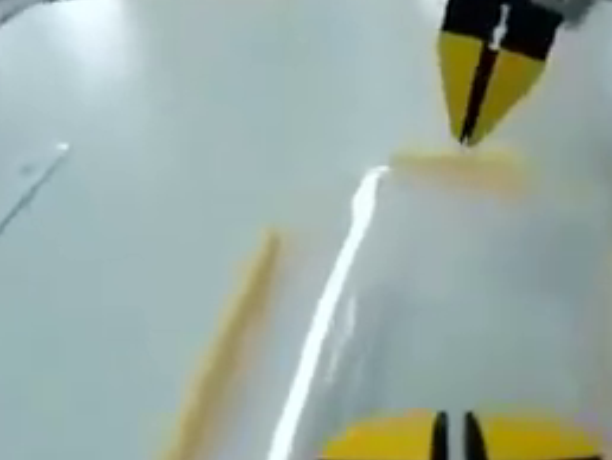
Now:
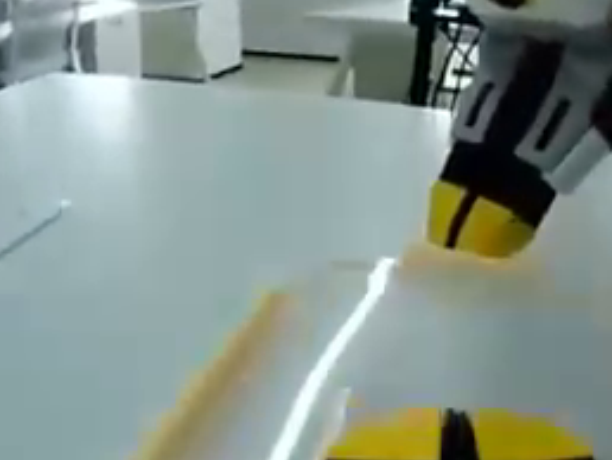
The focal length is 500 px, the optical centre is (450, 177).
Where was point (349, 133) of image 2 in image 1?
[343, 21]
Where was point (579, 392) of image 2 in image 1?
[576, 287]
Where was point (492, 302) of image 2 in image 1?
[490, 196]
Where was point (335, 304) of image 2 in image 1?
[340, 213]
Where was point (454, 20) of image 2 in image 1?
out of view
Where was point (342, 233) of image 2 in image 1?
[340, 135]
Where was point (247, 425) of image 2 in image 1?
[273, 350]
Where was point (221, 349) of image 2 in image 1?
[239, 276]
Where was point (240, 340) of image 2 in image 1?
[255, 264]
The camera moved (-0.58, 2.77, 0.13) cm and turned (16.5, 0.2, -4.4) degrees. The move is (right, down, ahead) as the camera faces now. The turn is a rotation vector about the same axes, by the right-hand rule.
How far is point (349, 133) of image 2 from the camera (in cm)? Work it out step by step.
In image 1: (343, 21)
Lens distortion: too large to triangulate
Estimated depth: about 59.1 cm
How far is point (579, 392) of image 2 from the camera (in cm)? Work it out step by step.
In image 1: (576, 287)
Lens distortion: too large to triangulate
Estimated depth: about 24.1 cm
